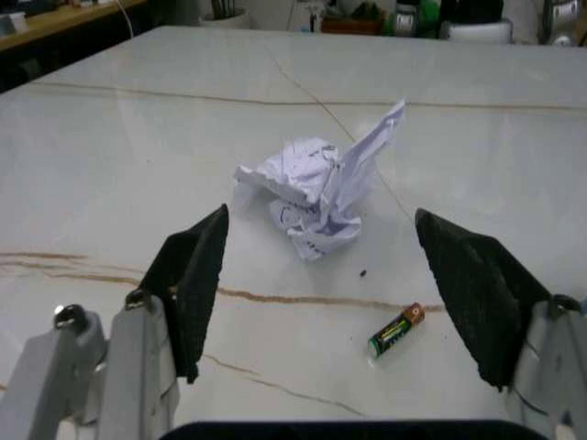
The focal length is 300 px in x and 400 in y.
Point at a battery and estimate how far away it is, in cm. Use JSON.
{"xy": [397, 331], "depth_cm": 20.3}
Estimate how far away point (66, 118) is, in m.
0.53
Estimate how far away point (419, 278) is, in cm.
23.5
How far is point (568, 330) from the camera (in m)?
0.07
